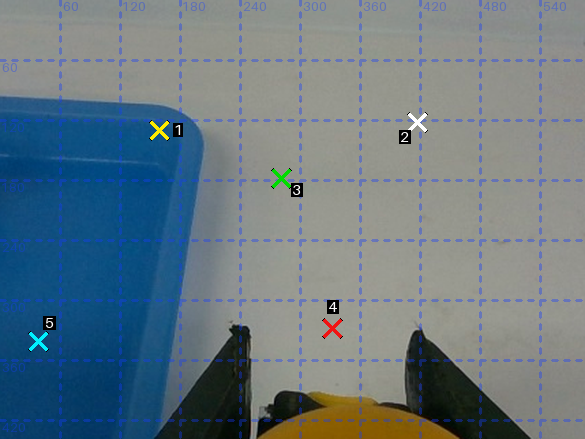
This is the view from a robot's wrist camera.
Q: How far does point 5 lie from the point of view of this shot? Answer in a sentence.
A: I'd estimate 26.4 centimetres.
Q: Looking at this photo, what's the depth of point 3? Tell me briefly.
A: Somewhere near 34.4 centimetres.
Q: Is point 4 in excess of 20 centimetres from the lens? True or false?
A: true
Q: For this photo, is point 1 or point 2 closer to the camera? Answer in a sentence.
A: I'd say point 1.
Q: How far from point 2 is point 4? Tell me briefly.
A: Around 17.7 centimetres.
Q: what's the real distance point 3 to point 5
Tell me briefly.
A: roughly 16.6 centimetres
